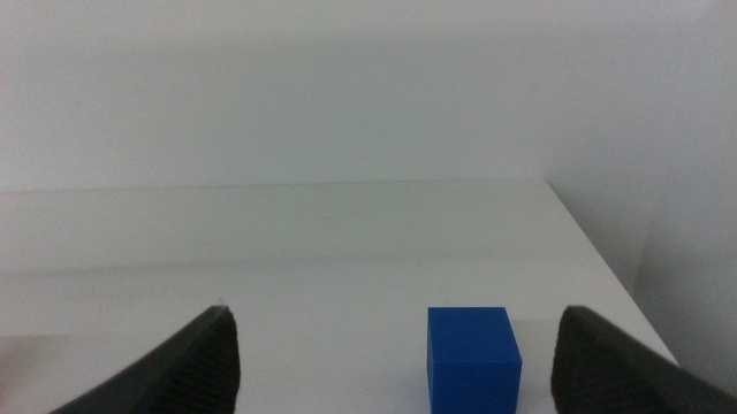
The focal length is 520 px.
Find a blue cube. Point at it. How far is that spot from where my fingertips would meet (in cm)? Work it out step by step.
Where the fingertips would meet: pixel (393, 349), depth ≈ 11.9 cm
Blue cube: pixel (472, 357), depth ≈ 29.7 cm
Forward = object depth − fingertip depth = 29.7 − 11.9 = 17.8 cm
Right of the fingertips ≈ 5.6 cm
Down from the fingertips ≈ 5.2 cm
Straight-line distance = √(forward² + right² + down²) = √(17.8² + 5.6² + 5.2²) = 19.4 cm
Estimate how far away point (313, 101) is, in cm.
60.4
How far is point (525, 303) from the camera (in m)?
0.425
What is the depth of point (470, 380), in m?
0.300
